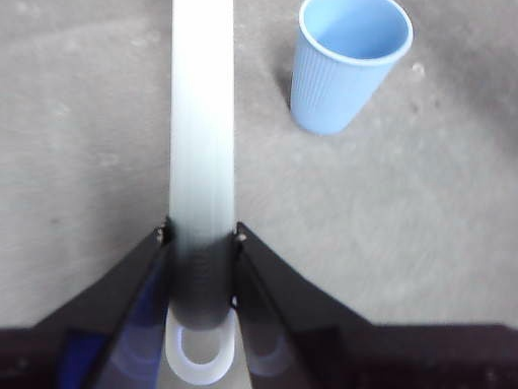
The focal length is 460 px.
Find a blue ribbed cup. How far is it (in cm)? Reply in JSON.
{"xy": [354, 34], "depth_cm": 38.7}
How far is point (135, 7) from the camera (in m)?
0.502
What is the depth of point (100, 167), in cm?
38.9
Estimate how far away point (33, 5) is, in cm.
49.8
